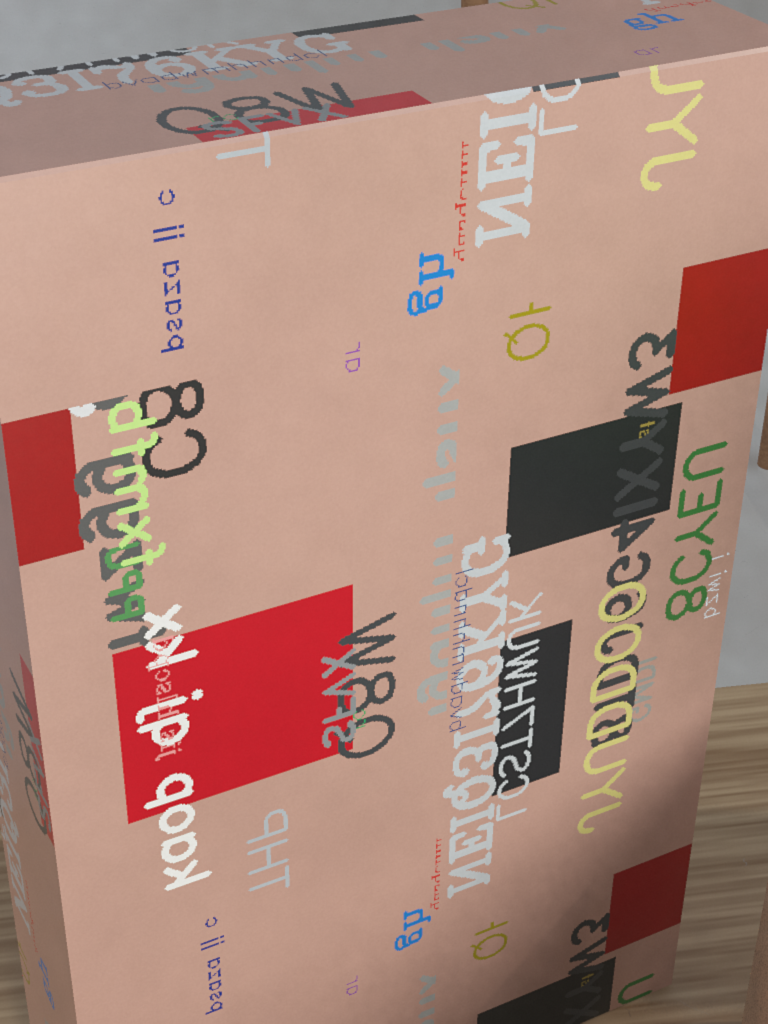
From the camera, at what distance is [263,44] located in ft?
1.188

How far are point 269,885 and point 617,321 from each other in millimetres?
161

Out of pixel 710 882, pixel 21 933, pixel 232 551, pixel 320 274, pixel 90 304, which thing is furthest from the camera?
pixel 710 882

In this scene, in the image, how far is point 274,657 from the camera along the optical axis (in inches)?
15.05

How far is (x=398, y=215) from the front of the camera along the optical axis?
13.39 inches

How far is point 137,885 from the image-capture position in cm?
39.7

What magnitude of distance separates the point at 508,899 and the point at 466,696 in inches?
3.10

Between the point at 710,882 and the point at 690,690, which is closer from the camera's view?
the point at 690,690

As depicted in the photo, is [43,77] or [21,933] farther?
[21,933]

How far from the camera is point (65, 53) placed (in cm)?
336.3

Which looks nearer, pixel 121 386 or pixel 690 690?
pixel 121 386

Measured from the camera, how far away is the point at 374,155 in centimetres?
33.1

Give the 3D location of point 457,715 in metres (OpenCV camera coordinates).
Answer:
(0.018, 0.050, 0.421)

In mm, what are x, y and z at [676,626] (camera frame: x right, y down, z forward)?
(76, 30, 444)

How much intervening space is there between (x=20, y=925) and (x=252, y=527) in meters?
0.156

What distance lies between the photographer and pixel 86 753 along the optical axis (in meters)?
0.370

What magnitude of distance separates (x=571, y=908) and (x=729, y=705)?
0.598ft

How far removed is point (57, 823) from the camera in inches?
14.80

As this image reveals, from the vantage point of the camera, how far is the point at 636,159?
36.2 cm

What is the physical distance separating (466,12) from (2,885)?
1.074ft

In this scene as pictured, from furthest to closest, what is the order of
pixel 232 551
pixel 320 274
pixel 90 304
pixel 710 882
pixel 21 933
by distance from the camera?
1. pixel 710 882
2. pixel 21 933
3. pixel 232 551
4. pixel 320 274
5. pixel 90 304

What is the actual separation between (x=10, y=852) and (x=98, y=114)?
0.662ft

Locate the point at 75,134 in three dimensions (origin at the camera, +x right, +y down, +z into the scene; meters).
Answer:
(-0.057, -0.070, 0.316)
